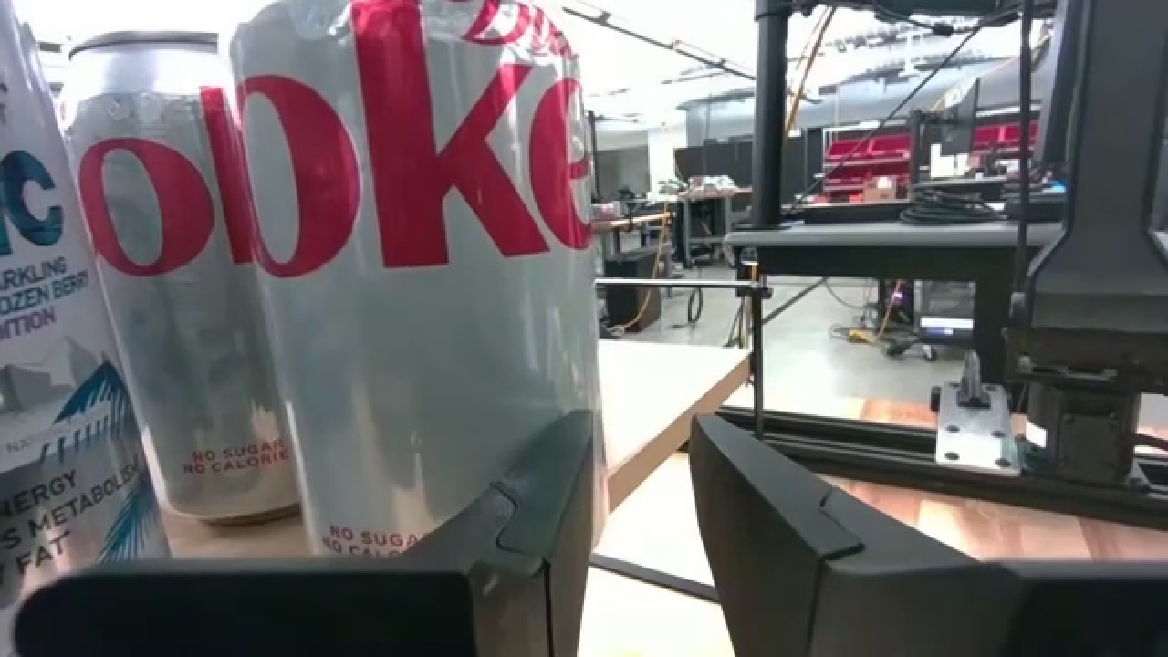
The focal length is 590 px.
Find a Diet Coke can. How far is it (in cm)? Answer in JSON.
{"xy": [422, 274], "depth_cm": 9.7}
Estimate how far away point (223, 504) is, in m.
0.149
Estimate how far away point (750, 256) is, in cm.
93.3
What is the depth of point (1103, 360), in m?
0.351
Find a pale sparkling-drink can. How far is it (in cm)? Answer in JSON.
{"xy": [37, 367], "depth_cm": 7.7}
